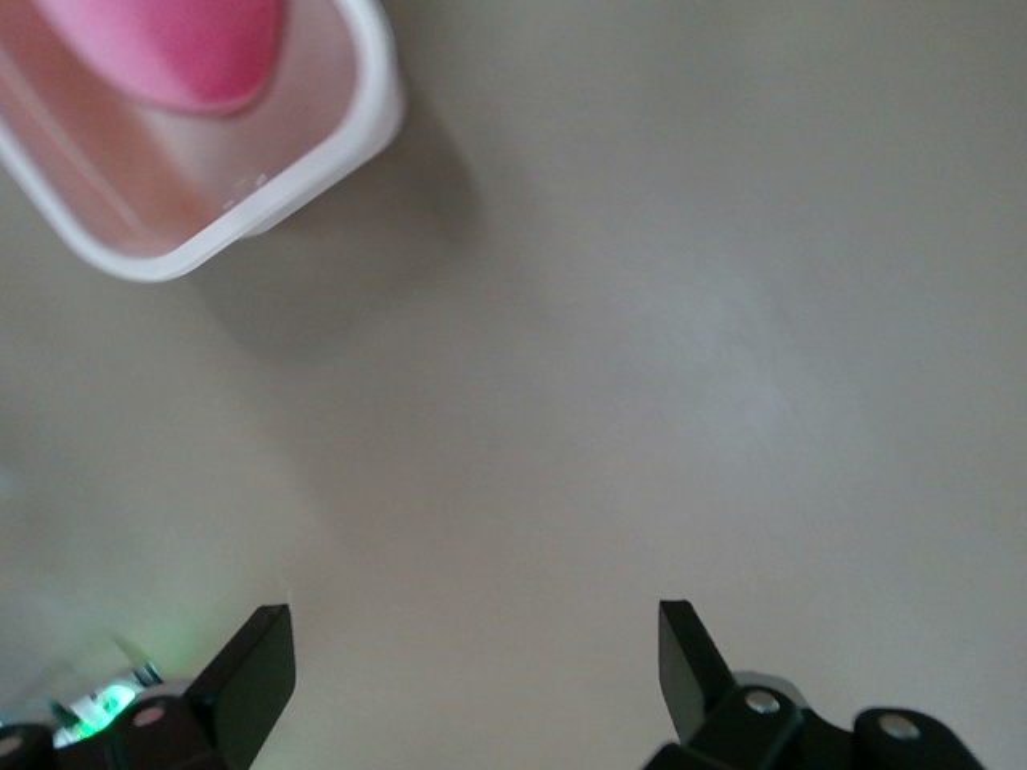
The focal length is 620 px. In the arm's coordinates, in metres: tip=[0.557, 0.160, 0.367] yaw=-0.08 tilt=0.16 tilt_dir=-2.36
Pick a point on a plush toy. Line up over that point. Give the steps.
Plush toy: at (201, 56)
Where the gripper would land: (545, 355)
Offset right in the image ~ -0.227 m
Offset up in the image ~ 0.219 m
Image right, in the arm's axes = (cos(yaw), sin(yaw)) = (cos(-0.08), sin(-0.08)) = (0.997, -0.080)
Image up, in the arm's axes = (-sin(yaw), cos(yaw)) = (0.080, 0.997)
Move = offset right * image right + offset up * image up = -0.227 * (0.997, -0.080) + 0.219 * (0.080, 0.997) = (-0.209, 0.237) m
New position = tip + move = (0.557, 0.160) + (-0.209, 0.237) = (0.348, 0.397) m
Distance to move = sqrt((-0.209)**2 + 0.237**2) = 0.316 m
Already lined up (within 0.02 m)? 0.316 >= 0.02, so no
